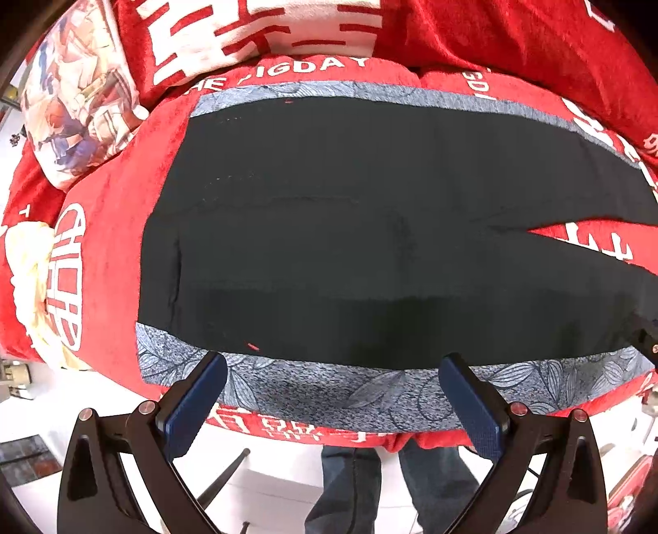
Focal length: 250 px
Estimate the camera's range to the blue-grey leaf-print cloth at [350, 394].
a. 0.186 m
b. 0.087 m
a. 0.186 m
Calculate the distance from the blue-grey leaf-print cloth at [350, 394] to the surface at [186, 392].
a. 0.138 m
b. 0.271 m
a. 0.138 m
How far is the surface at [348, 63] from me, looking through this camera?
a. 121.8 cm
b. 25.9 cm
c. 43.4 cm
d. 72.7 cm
b. 25.9 cm
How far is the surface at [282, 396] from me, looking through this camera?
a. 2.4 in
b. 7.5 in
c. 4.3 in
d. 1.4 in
b. 7.5 in
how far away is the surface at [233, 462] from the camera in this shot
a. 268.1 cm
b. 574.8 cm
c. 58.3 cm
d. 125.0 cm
c. 58.3 cm
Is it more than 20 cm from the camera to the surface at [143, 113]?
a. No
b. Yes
b. Yes
